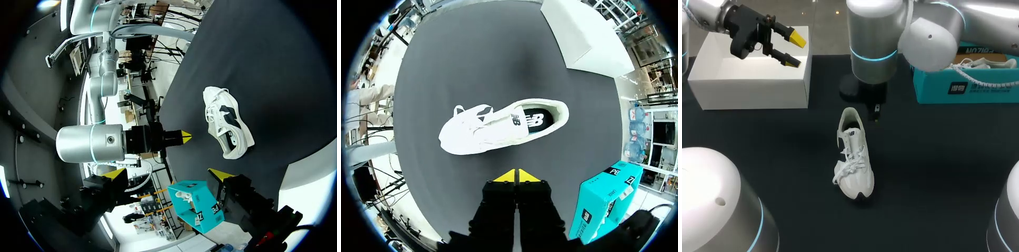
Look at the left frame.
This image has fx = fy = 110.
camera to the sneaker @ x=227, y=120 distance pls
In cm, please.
31.1 centimetres.

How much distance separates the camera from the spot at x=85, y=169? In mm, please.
2293 millimetres.

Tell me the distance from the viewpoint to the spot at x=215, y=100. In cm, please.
35.4 centimetres.

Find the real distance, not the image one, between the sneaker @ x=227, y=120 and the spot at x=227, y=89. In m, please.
0.137 metres.

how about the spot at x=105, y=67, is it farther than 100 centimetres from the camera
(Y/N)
N.

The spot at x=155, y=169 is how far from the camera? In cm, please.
327.9 centimetres.

